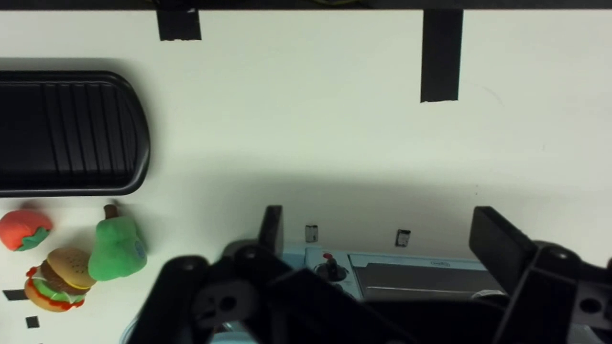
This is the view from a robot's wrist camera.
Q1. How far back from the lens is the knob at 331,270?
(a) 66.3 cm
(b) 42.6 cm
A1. (b)

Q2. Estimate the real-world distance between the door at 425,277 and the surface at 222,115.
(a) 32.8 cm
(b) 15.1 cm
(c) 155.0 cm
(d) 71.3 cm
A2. (a)

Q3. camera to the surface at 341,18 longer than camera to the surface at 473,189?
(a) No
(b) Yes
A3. (a)

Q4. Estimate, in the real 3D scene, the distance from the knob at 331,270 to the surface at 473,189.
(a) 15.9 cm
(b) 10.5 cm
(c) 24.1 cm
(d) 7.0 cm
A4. (c)

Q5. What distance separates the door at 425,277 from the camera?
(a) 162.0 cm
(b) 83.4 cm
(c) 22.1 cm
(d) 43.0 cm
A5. (d)

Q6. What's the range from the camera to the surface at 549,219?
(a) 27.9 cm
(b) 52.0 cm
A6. (b)

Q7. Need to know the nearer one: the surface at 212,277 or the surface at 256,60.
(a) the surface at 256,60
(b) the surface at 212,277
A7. (b)

